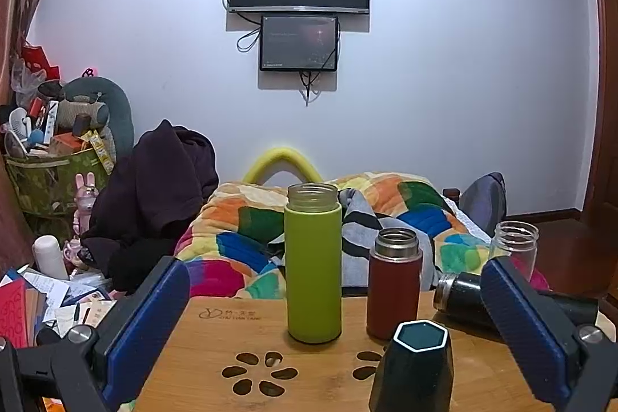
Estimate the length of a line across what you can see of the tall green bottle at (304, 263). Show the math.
Physical size: about 6.0 cm
Endpoints: (285, 263), (340, 263)
Size in pixels = 340 - 285 = 55 px
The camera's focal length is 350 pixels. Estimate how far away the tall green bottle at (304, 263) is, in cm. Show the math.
Depth = focal length * physical size / size in pixels = 350 * 6.0 / 55 = 38.2 cm
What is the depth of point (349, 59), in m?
1.867
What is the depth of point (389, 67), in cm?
190.3
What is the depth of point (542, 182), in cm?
219.8
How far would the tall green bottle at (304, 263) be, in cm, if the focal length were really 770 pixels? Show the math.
Depth = focal length * physical size / size in pixels = 770 * 6.0 / 55 = 84.0 cm
